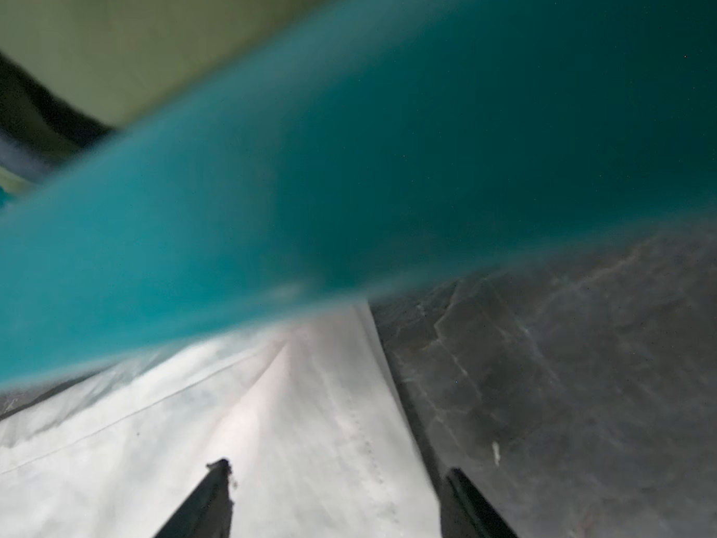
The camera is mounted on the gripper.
The range from the camera to pixel 239,497 is 14 centimetres.
The range from the camera to pixel 301,499 is 13 centimetres.
The range from the camera to pixel 525,303 is 11 centimetres.
The range from the camera to pixel 540,495 is 10 centimetres.
The range from the camera to pixel 437,451 is 11 centimetres.
The range from the camera to pixel 274,339 is 14 centimetres.
Pixel 258,390 is at a depth of 14 centimetres.
